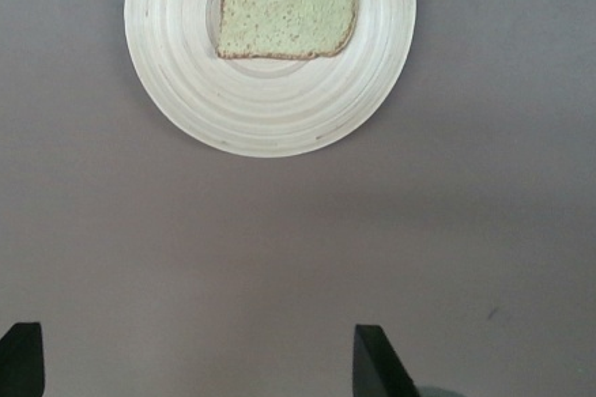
The gripper is lined up with the plate at pixel (x=256, y=106) once it moves 0.04 m to the right and 0.08 m up.
The forward offset of the plate at pixel (x=256, y=106) from the gripper's fingertips along the approach axis is 0.43 m.
